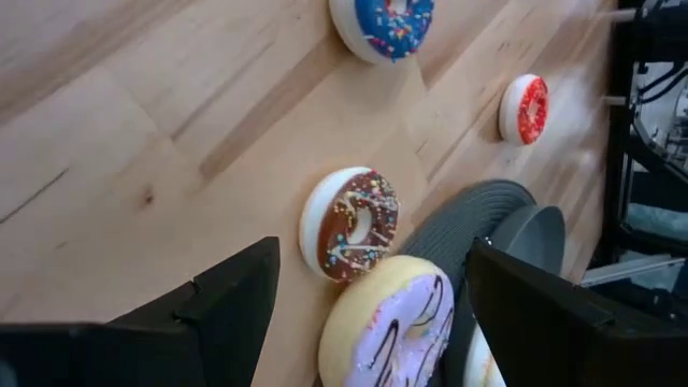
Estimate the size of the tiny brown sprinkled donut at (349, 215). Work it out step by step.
Real size ≈ 4.6 cm
Opposite edges: (326, 277), (371, 170)
Apparent size = √((371 − 326)² + (277 − 170)²) = 116 px
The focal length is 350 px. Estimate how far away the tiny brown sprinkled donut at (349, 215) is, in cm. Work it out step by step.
Distance from the camera = focal length × real size ÷ apparent size = 350 × 4.6 ÷ 116 = 13.9 cm
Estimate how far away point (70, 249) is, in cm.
9.0
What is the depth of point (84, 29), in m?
0.082
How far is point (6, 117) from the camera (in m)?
0.077
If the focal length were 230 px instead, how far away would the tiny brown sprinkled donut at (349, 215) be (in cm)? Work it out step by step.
Distance from the camera = focal length × real size ÷ apparent size = 230 × 4.6 ÷ 116 = 9.1 cm
